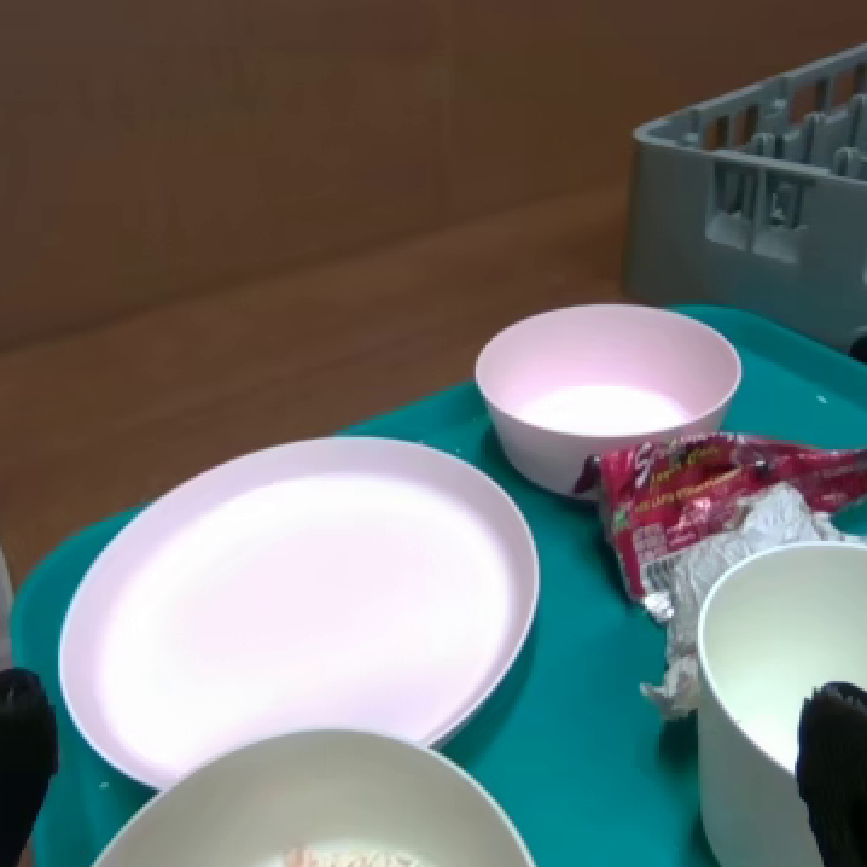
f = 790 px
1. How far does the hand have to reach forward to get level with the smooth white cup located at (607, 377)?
31.5 cm
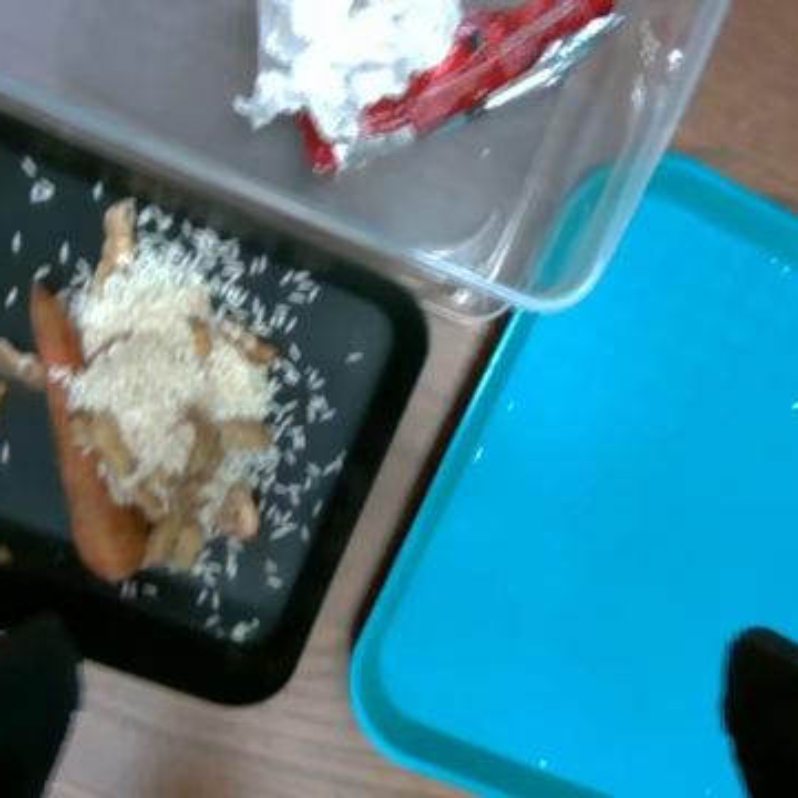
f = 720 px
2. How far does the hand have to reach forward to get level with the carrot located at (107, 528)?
16.8 cm
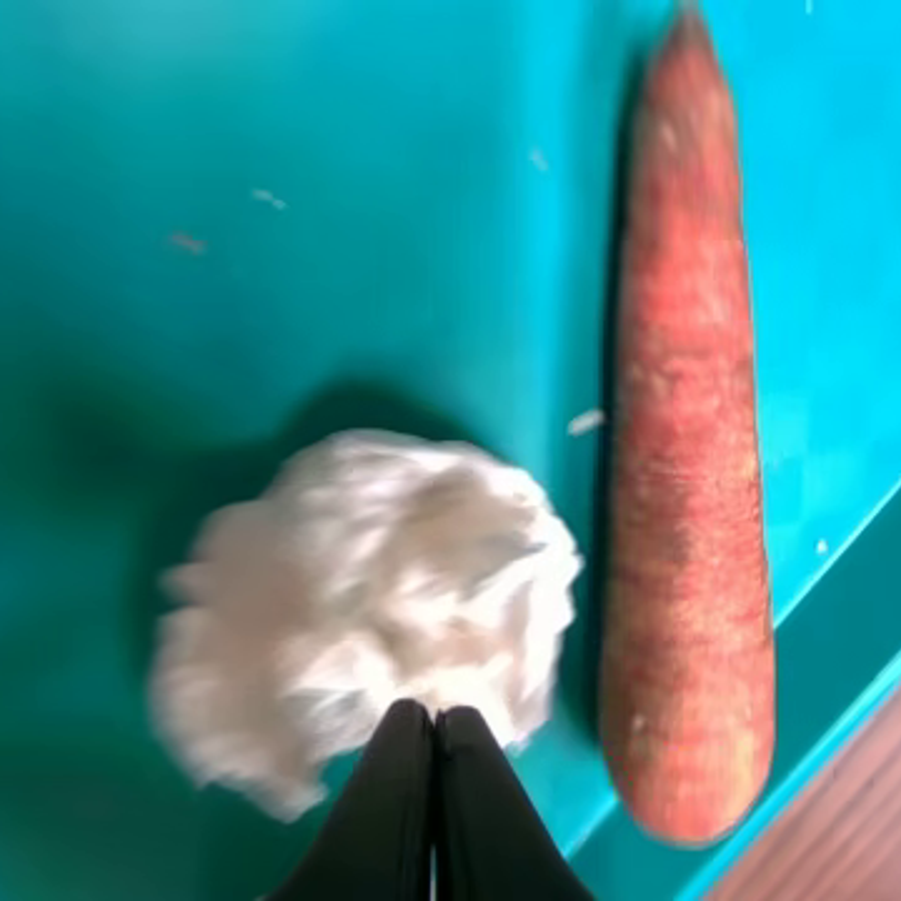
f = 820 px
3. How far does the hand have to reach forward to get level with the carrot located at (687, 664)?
2.3 cm
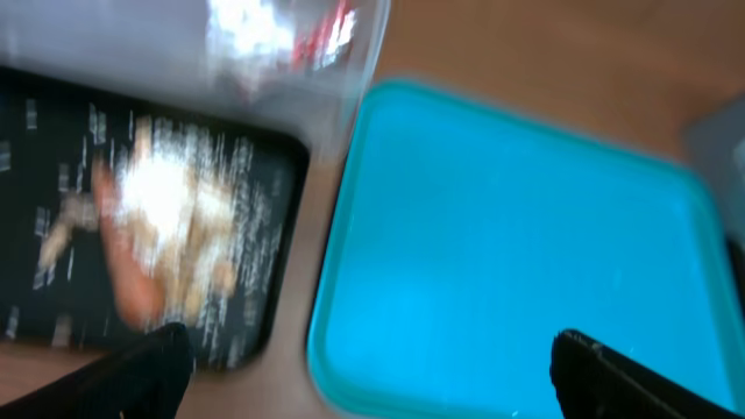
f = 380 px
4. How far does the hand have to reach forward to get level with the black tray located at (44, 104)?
23.5 cm
